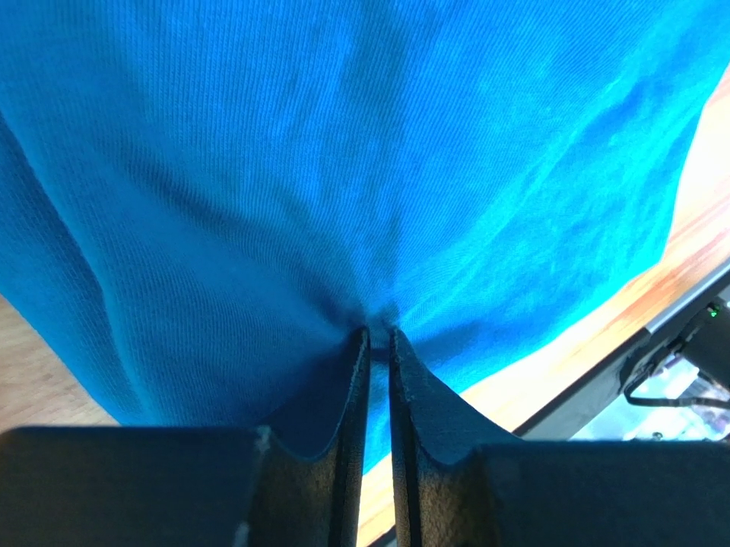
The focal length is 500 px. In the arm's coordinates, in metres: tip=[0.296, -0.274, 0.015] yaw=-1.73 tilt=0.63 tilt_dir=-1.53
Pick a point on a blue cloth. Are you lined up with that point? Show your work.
Blue cloth: at (233, 179)
Spot straight below the gripper: (377, 341)
Offset right in the picture ≈ -0.031 m
Offset up in the picture ≈ 0.066 m
Picture right, in the arm's axes = (cos(yaw), sin(yaw)) = (cos(-1.73), sin(-1.73)) = (-0.159, -0.987)
Picture up, in the arm's axes = (-sin(yaw), cos(yaw)) = (0.987, -0.159)
Move = offset right * picture right + offset up * picture up = -0.031 * (-0.159, -0.987) + 0.066 * (0.987, -0.159) = (0.070, 0.020) m
New position = tip + move = (0.296, -0.274) + (0.070, 0.020) = (0.366, -0.254) m
Length of the move = sqrt(0.070^2 + 0.020^2) = 0.073 m
Lined up (within 0.02 m)? 0.073 >= 0.02, so no
